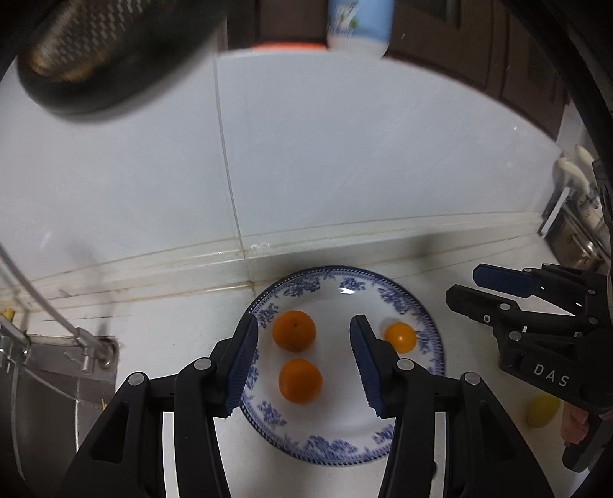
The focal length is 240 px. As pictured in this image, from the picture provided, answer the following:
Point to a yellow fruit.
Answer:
(542, 410)

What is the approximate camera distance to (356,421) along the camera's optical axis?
17.0cm

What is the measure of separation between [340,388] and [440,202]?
25.7 centimetres

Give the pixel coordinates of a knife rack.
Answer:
(574, 214)

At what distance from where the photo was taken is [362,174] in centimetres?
22.0

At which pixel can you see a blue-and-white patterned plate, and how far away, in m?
(406,302), 0.248 m

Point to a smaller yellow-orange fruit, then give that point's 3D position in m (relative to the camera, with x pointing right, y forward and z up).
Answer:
[400,337], at (0.093, 0.204, -0.075)

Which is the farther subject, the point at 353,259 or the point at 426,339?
the point at 353,259

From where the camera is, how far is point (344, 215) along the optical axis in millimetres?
255

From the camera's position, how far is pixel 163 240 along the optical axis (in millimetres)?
222

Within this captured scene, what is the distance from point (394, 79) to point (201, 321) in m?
0.313

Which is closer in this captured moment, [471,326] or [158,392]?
[158,392]

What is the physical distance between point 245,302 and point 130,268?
0.152 meters

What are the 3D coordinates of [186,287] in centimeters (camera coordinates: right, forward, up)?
(-14.2, 26.0, -3.4)

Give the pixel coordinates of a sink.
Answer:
[42,383]

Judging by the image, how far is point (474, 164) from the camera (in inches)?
9.05

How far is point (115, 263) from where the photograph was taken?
0.727 ft

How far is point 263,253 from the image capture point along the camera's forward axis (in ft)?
0.840

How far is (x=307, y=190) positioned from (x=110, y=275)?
264 millimetres

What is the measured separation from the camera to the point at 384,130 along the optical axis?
0.612 ft

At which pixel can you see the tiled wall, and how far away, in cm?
(345, 153), 19.9 cm

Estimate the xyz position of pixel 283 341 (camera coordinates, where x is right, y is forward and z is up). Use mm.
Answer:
(-18, 203, -74)

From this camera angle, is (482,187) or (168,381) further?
(482,187)
